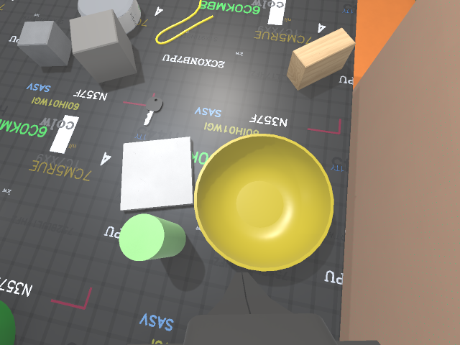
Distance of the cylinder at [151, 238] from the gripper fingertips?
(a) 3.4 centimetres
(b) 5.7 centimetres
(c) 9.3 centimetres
c
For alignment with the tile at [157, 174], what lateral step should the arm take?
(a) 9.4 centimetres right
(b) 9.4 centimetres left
b
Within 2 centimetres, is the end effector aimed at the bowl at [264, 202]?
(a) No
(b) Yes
a
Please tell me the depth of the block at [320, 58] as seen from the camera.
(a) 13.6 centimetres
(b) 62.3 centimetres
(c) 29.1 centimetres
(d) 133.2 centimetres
c
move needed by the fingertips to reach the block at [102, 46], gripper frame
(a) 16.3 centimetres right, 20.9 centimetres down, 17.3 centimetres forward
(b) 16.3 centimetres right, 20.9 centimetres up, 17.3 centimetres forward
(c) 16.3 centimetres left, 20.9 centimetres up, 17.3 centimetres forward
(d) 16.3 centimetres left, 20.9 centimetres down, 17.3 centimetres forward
c
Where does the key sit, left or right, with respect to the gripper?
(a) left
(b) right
a
